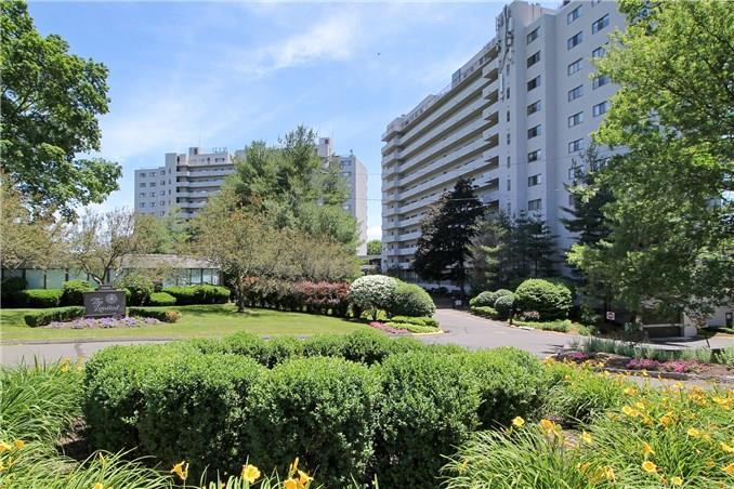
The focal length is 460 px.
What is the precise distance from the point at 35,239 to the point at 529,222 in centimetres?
3675

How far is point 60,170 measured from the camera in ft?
82.1

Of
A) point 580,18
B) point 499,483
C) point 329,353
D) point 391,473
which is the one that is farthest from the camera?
point 580,18

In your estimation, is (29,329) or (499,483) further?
(29,329)

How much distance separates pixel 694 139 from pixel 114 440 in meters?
16.7

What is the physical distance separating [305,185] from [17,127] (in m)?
22.6

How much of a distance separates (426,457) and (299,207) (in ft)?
115

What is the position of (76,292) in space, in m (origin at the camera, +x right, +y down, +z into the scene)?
(-17.42, 2.89, 27.73)

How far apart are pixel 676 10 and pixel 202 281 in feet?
113

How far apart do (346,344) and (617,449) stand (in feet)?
13.0

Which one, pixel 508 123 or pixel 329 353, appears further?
pixel 508 123

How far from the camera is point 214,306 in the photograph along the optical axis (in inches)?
1169

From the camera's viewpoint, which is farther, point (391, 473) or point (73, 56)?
point (73, 56)

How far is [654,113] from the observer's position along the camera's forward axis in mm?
17016

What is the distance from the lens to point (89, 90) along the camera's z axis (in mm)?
26375

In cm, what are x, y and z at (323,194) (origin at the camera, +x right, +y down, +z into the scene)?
(-425, -487, 4481)

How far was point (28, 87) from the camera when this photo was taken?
24.3m

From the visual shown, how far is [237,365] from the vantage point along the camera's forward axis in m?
4.49

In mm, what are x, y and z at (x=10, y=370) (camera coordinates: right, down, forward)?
(-4341, 1535, 5633)

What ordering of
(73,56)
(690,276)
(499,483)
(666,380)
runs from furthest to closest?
(73,56) > (690,276) > (666,380) > (499,483)

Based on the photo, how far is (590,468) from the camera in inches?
122

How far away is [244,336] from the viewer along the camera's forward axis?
22.0ft

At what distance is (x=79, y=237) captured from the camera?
74.5ft
